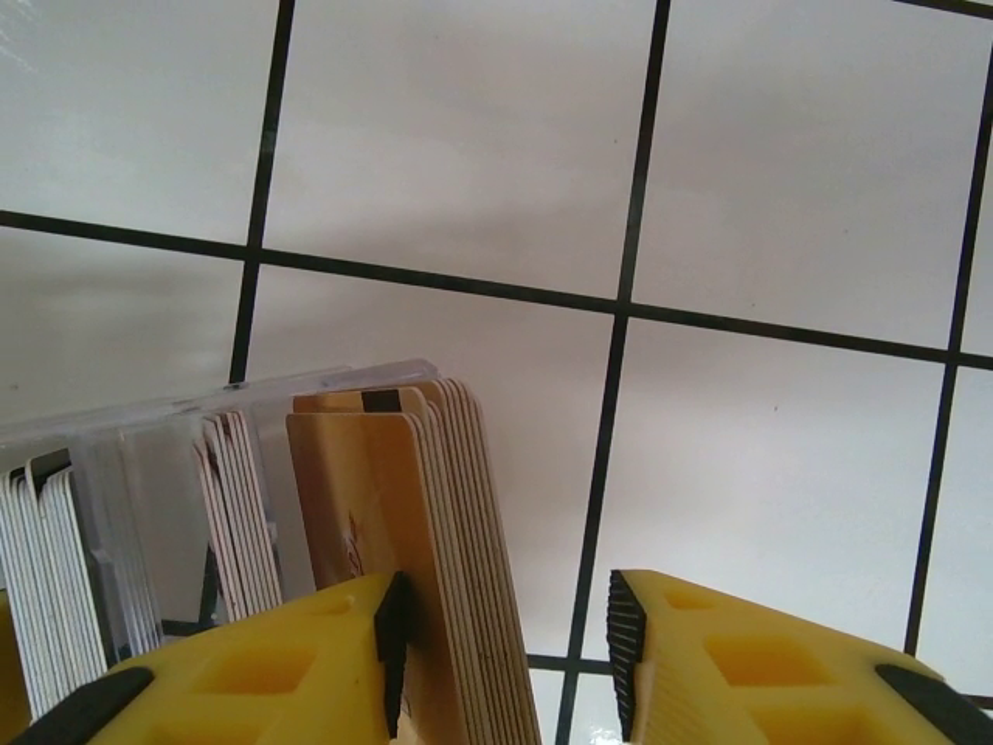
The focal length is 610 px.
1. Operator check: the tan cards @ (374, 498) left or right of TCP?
left
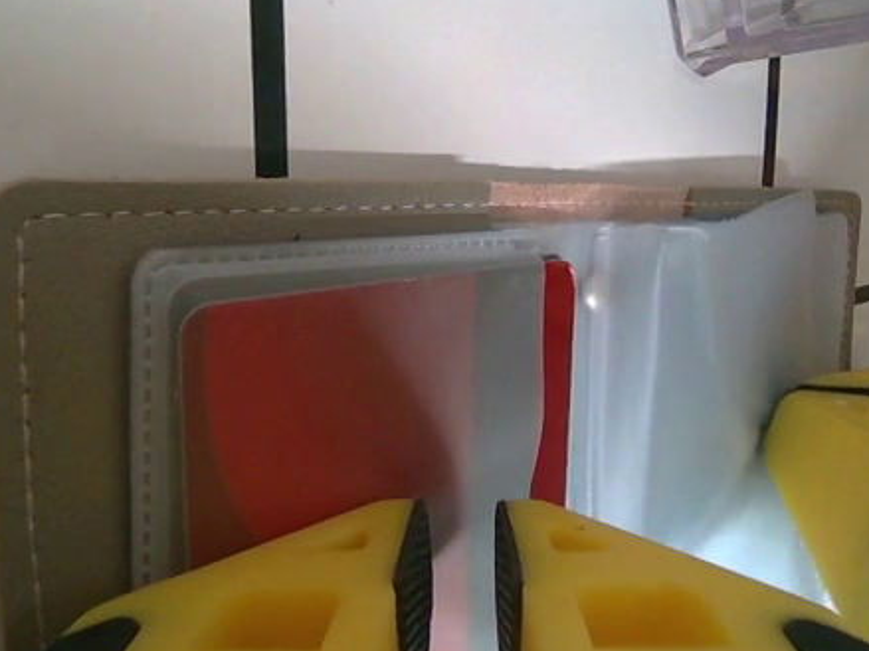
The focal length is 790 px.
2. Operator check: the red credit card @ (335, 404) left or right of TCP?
left
